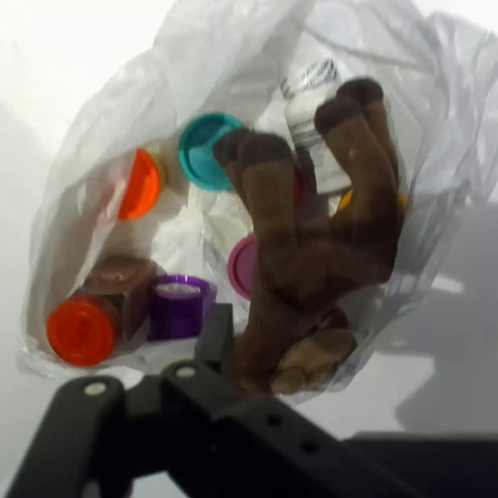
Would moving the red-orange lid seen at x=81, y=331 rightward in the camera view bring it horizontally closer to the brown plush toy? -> yes
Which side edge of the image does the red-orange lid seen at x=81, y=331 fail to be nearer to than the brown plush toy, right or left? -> right
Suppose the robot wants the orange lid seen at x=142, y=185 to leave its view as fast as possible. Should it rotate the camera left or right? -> right
